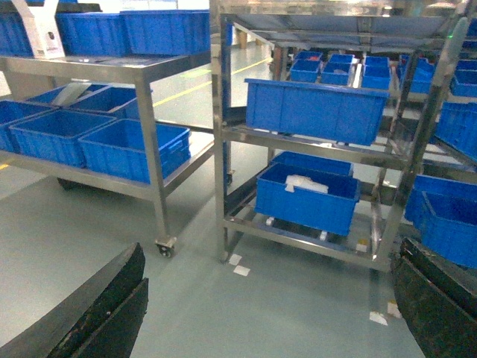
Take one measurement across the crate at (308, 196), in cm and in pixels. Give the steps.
Real size ≈ 41.1 cm
Endpoints: (257, 183), (354, 208)
Size in the image = √((354 - 257)² + (208 - 183)²) = 100 px
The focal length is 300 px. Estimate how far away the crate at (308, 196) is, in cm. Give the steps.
Distance from the camera = focal length × real size / size in the image = 300 × 41.1 / 100 = 123.3 cm
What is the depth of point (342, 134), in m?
1.00
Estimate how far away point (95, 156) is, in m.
1.40
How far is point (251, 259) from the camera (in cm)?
149.6
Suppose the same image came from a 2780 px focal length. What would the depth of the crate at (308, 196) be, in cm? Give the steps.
Distance from the camera = focal length × real size / size in the image = 2780 × 41.1 / 100 = 1142.6 cm
